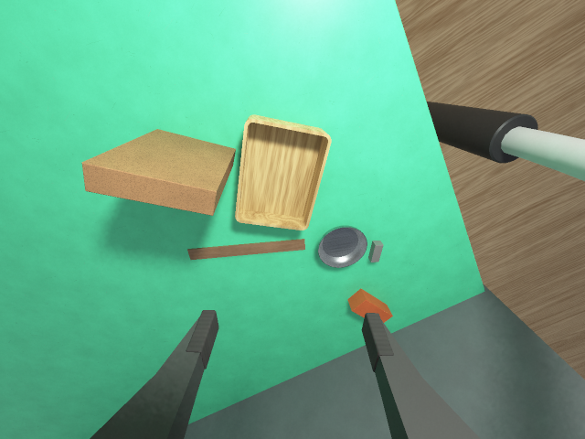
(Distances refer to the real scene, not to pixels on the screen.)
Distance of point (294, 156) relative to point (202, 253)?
~29.4 centimetres
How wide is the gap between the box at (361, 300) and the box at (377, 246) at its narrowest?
~10.2 centimetres
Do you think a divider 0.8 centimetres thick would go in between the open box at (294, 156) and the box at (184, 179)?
yes
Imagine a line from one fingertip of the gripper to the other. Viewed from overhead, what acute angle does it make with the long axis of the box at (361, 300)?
~39 degrees
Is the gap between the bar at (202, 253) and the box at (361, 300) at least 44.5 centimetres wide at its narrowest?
no
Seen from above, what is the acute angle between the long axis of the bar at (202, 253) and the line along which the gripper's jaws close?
~3 degrees
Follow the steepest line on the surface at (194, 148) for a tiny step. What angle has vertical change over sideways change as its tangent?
~90 degrees
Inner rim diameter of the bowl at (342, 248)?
~10.8 centimetres
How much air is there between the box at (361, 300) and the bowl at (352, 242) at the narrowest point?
~11.6 centimetres
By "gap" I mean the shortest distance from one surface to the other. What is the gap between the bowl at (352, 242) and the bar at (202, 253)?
~3.1 centimetres
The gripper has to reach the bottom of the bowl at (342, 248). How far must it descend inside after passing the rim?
~2.2 centimetres
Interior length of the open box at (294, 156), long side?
~17.5 centimetres
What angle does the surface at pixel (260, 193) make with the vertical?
~90 degrees
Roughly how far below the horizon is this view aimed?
~60 degrees
